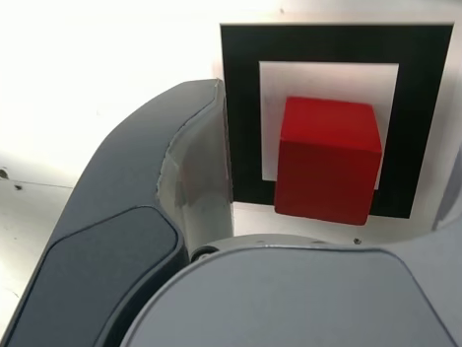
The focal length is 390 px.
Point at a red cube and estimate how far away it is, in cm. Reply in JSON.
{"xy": [331, 148], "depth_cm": 15.2}
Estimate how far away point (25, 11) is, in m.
0.198
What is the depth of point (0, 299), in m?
0.358
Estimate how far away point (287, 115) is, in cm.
17.2
